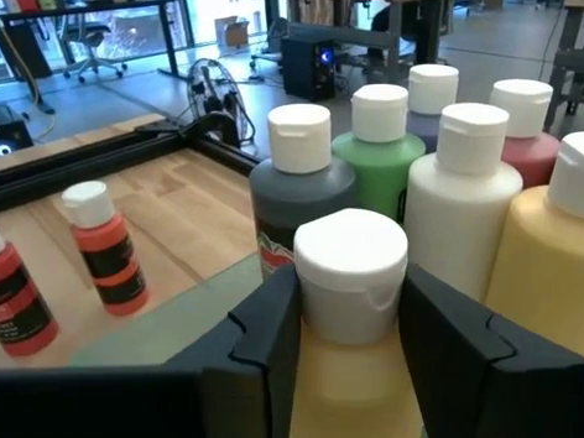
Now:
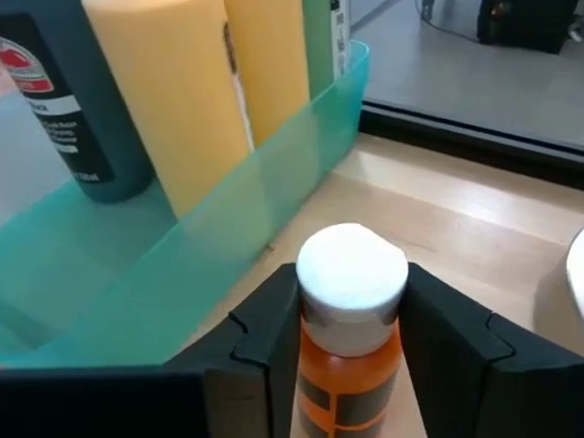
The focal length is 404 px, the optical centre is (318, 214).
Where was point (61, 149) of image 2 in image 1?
hidden
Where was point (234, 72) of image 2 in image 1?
hidden
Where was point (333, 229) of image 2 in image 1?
moved
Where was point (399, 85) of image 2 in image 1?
hidden
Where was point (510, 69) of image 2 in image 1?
out of view
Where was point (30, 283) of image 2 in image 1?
out of view
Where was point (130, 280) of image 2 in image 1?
out of view
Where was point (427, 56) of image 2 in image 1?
hidden
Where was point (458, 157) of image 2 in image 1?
out of view
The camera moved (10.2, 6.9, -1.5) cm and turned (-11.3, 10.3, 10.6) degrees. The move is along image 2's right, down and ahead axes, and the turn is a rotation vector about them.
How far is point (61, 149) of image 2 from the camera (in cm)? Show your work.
Match in image 1: hidden, so can't triangulate
Depth by eye ≈ 23.8 cm
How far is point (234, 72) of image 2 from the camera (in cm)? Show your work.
Match in image 1: hidden, so can't triangulate
Depth by eye ≈ 16.7 cm
